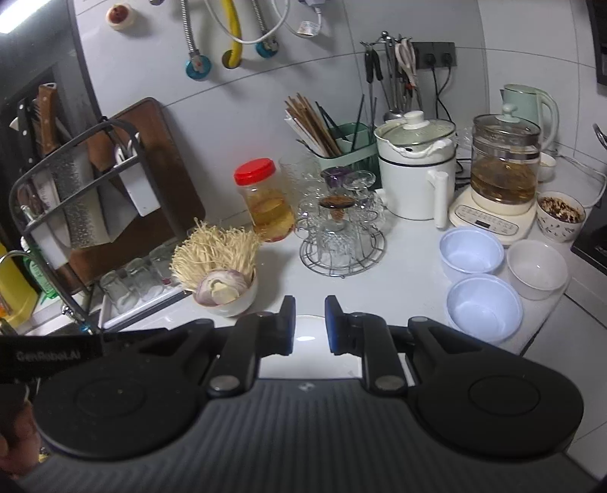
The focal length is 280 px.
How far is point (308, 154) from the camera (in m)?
0.608
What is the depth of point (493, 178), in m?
0.443
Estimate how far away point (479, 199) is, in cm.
49.5
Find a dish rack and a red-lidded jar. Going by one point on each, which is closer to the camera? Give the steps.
Dish rack: pixel (137, 158), depth ≈ 38.8 cm
Red-lidded jar: pixel (258, 180), depth ≈ 56.3 cm
Compare the depths: 38.8 < 56.3
Closer: dish rack
